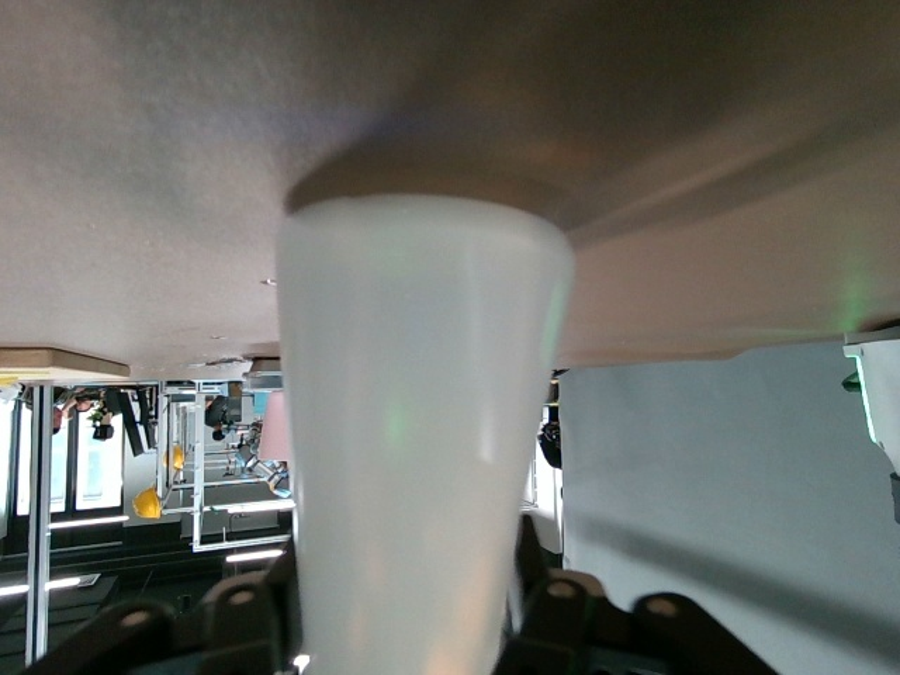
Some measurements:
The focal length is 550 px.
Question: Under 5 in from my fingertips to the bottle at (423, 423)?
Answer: yes

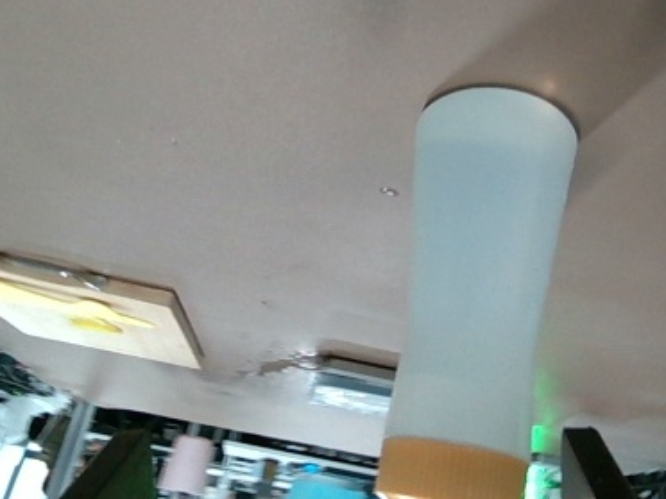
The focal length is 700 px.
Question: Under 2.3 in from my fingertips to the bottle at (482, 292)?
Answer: no

